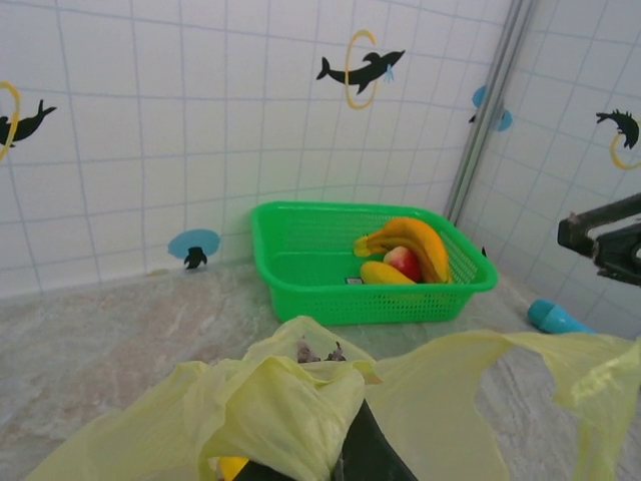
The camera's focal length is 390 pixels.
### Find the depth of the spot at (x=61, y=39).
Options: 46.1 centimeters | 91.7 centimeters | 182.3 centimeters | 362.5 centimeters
46.1 centimeters

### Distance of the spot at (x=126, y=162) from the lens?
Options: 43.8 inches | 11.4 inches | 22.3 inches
22.3 inches

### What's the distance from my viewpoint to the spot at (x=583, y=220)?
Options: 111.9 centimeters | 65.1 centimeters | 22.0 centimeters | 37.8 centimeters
22.0 centimeters

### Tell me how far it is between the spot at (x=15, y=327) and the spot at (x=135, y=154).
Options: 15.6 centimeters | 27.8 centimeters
27.8 centimeters

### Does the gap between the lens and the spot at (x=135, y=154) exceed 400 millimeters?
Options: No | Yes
Yes

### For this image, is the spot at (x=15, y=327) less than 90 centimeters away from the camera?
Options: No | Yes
Yes

